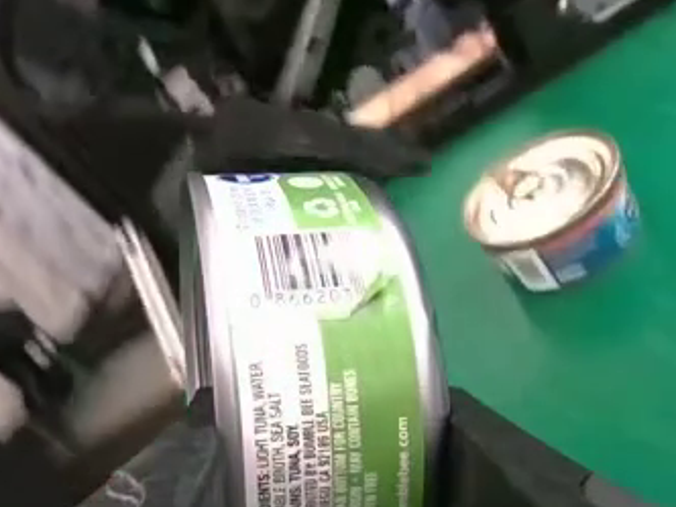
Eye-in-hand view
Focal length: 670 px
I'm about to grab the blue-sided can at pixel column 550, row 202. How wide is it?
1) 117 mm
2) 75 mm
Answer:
2
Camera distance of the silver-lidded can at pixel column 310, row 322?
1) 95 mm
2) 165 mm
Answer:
1
